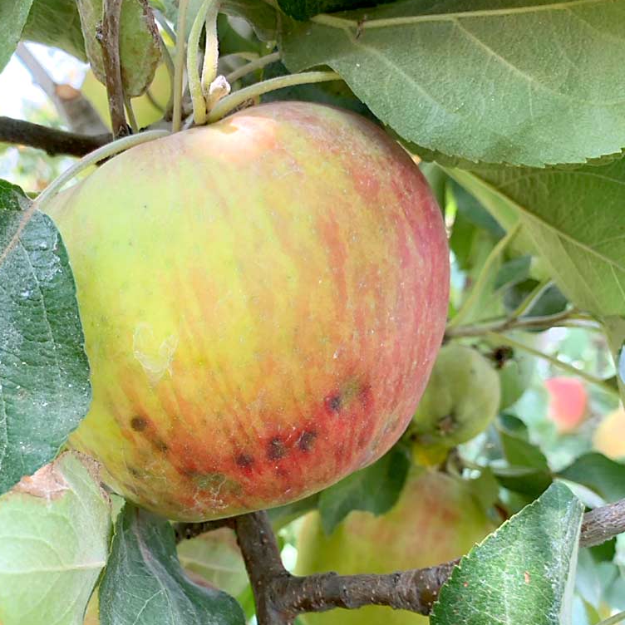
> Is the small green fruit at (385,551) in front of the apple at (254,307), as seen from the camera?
no
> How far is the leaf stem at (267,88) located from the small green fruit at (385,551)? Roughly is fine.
about 18 centimetres
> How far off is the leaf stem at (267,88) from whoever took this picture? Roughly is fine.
about 33 centimetres
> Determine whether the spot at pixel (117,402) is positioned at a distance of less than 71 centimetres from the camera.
yes
